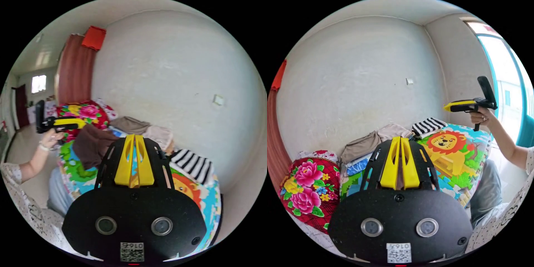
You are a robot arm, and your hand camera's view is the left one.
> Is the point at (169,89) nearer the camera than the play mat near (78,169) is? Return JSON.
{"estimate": false}
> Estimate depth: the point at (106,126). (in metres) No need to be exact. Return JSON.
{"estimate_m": 1.14}
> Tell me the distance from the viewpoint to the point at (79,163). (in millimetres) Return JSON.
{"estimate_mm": 554}
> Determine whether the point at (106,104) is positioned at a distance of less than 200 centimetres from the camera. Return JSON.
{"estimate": true}
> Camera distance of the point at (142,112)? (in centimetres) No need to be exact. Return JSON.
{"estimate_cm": 110}
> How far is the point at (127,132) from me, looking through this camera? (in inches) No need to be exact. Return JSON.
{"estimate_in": 35}
